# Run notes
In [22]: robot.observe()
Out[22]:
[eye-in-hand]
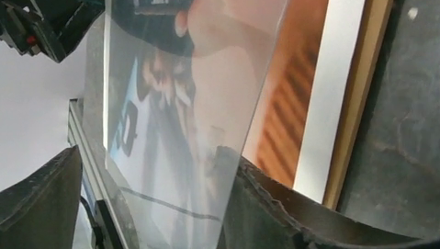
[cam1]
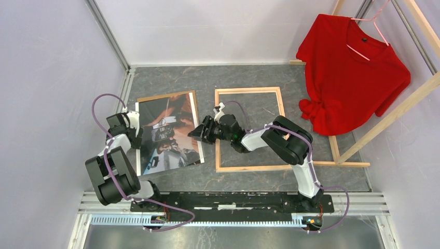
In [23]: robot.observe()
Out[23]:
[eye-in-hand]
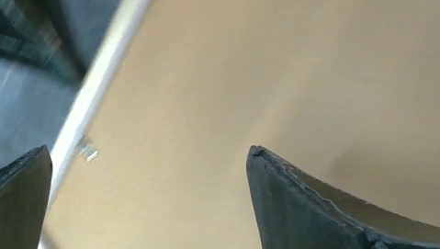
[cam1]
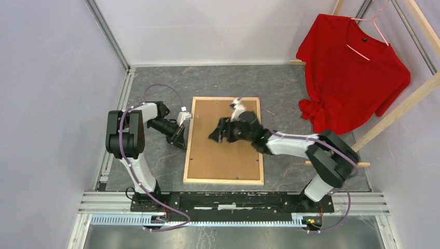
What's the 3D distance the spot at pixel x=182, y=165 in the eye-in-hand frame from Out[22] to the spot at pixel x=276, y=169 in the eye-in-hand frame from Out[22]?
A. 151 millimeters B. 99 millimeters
B
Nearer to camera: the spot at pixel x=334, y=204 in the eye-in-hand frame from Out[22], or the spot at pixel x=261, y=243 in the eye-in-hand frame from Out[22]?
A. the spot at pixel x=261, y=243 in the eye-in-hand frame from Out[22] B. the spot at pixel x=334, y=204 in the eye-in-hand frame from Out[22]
A
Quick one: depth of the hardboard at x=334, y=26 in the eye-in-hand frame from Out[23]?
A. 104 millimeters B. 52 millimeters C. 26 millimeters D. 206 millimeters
D
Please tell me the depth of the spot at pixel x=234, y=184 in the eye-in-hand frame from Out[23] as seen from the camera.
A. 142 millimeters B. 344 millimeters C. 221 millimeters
C
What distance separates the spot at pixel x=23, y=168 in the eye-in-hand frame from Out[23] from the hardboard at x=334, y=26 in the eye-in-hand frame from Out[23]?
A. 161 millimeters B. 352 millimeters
A
